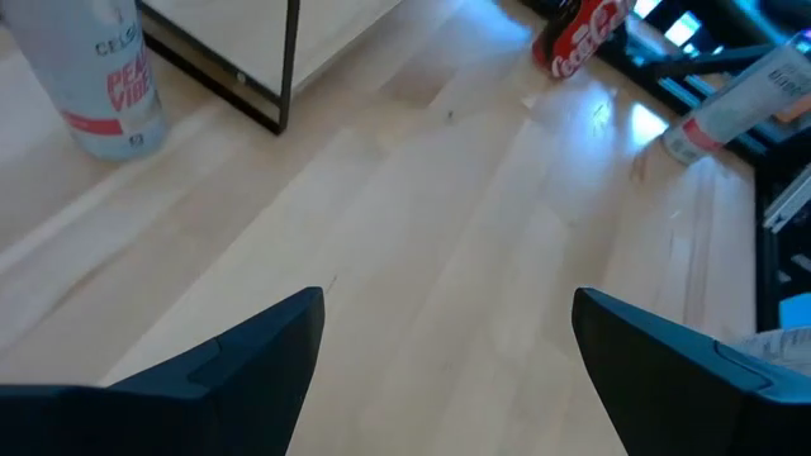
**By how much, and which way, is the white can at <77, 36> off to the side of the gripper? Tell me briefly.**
Roughly 0.173 m left.

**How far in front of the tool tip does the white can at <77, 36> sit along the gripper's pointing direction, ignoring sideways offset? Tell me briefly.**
Around 0.123 m to go.

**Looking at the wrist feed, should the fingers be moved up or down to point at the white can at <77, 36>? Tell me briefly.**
Needs to go up.

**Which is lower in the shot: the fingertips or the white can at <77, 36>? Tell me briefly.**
In the shot, the fingertips appear lower than the white can at <77, 36>.

